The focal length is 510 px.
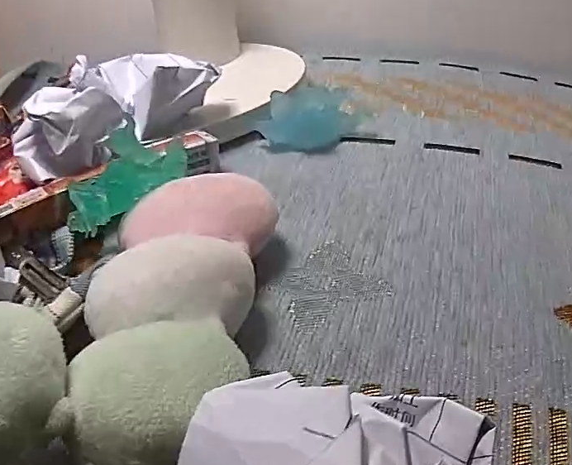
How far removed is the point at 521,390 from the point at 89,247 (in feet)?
0.56

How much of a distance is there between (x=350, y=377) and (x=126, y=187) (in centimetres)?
10.6

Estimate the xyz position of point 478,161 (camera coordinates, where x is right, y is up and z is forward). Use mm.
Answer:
(89, 37, 229)

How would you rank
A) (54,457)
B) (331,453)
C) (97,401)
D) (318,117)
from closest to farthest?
(331,453) → (97,401) → (54,457) → (318,117)

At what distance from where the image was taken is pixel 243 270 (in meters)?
0.15

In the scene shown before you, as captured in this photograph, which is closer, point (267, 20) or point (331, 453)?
point (331, 453)

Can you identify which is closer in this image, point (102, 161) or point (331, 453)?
point (331, 453)

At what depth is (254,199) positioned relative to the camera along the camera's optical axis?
175mm

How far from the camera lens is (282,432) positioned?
76 mm

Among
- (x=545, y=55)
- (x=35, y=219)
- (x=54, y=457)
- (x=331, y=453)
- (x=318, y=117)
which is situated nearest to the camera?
(x=331, y=453)

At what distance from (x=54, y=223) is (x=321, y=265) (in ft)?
0.36

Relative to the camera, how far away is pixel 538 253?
0.573ft

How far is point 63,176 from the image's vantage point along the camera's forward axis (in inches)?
8.03

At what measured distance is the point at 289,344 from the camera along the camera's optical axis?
15.2cm

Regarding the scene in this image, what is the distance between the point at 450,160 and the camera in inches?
9.11

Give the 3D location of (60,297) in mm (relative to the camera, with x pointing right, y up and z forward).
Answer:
(-75, -18, 158)

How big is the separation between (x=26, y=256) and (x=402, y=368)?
14.4 cm

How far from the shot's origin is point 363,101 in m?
0.29

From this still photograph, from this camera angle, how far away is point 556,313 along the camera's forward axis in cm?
15.0

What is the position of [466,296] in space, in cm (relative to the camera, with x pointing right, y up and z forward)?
(6.0, -2.0, 16.0)

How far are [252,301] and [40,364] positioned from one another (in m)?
0.08

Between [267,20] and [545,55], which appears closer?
[545,55]
